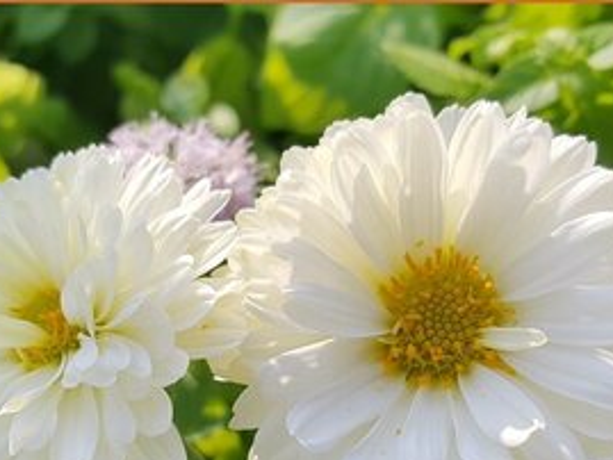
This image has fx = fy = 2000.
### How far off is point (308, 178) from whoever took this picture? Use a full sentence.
In this image, the depth of point (308, 178) is roughly 24.6 cm.

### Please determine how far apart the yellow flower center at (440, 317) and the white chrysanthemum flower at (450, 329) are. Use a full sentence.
Measured point to point, the yellow flower center at (440, 317) and the white chrysanthemum flower at (450, 329) are 0.2 cm apart.

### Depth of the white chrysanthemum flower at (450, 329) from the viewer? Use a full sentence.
Along the camera's viewing axis, the white chrysanthemum flower at (450, 329) is 25.3 cm out.

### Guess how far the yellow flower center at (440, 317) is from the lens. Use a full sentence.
The yellow flower center at (440, 317) is at a depth of 25.3 cm.

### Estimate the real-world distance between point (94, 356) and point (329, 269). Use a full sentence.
The actual distance between point (94, 356) and point (329, 269) is close to 3.1 cm.

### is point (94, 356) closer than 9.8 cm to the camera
No

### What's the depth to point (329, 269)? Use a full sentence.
The depth of point (329, 269) is 24.4 cm.

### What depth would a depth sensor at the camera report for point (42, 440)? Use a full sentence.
From the lens, point (42, 440) is about 24.3 cm away.

